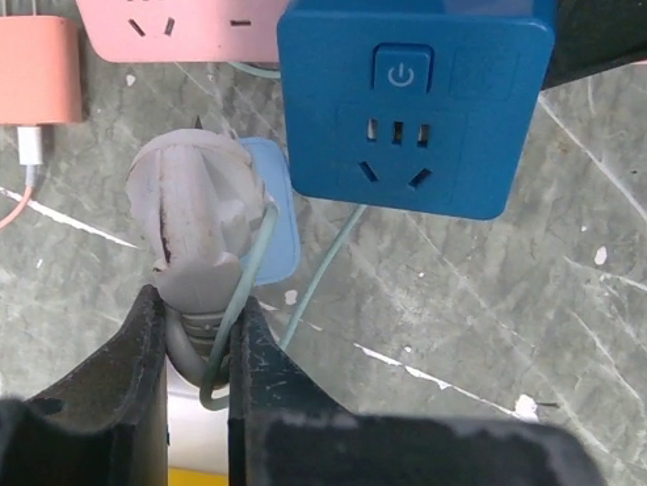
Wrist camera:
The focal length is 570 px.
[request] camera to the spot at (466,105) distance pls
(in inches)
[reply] About 5.4 inches from the camera.
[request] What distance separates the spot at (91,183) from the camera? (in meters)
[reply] That's 0.244 meters.
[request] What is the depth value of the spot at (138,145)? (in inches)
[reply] That's 9.6 inches.
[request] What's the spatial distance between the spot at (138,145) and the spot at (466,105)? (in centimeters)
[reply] About 15.7 centimeters, straight-line.
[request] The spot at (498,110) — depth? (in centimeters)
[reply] About 13.7 centimeters from the camera.
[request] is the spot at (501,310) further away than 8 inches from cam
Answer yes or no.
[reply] Yes
